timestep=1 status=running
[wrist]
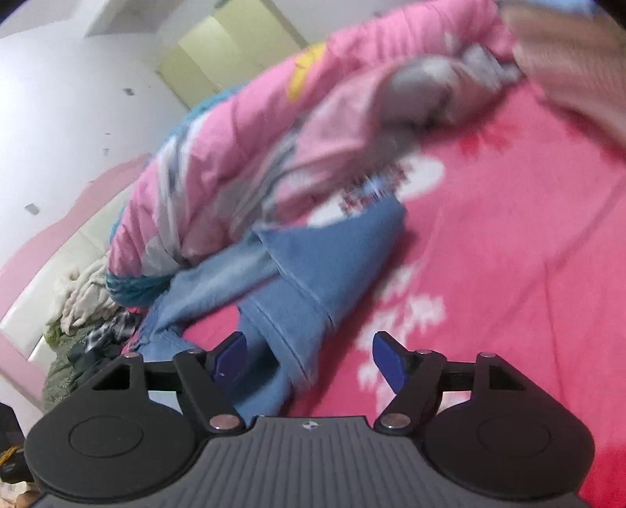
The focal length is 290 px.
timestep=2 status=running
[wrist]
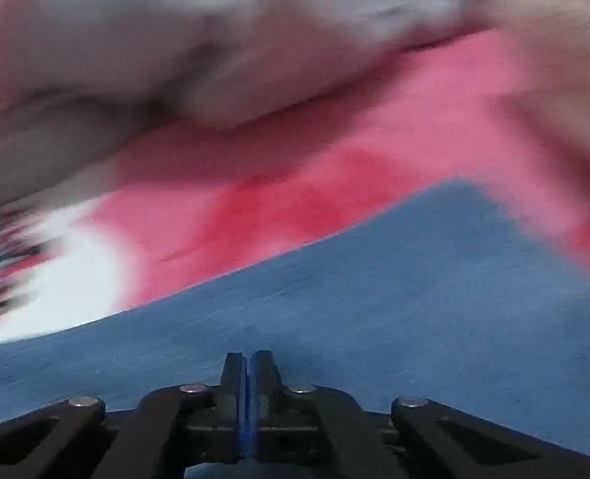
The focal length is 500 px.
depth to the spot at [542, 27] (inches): 8
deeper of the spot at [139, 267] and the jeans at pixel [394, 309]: spot at [139, 267]
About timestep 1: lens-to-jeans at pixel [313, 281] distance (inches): 10
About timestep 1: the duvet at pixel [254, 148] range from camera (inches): 21
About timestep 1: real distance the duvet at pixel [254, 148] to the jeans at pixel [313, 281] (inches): 15
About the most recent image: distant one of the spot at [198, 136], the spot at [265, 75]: spot at [198, 136]
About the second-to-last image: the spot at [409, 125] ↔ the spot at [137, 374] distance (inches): 21
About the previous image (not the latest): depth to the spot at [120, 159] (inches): 55
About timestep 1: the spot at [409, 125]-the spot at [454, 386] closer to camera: spot at [454, 386]
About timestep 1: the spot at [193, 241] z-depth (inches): 24
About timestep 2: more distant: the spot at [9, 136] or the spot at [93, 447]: spot at [9, 136]
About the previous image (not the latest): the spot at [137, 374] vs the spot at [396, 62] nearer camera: spot at [137, 374]
